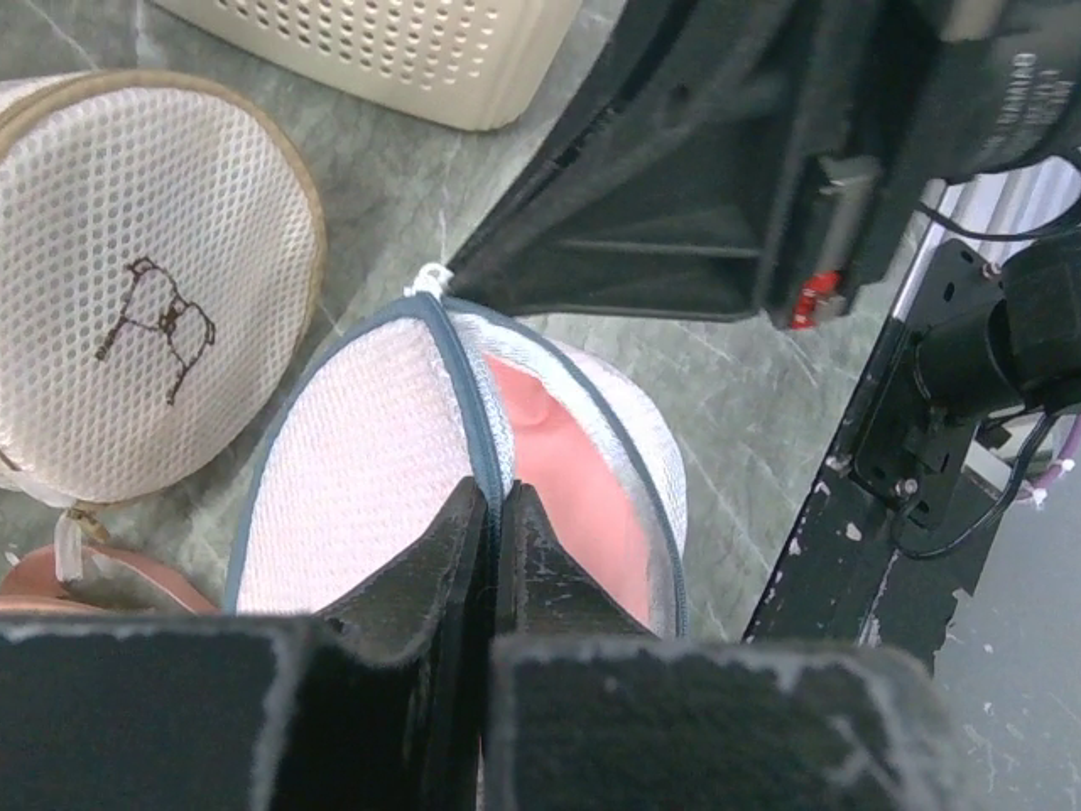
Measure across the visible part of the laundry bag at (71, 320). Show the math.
Real size ≈ 14.0 cm
Edges: (71, 75), (71, 506)
Size in the image = 506 - 75 = 431 px
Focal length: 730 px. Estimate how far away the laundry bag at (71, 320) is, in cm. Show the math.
Depth = focal length * real size / size in the image = 730 * 14.0 / 431 = 23.7 cm
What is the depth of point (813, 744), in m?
0.031
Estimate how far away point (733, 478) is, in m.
0.413
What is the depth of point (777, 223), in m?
0.161
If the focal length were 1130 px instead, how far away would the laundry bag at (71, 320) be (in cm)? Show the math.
Depth = focal length * real size / size in the image = 1130 * 14.0 / 431 = 36.7 cm
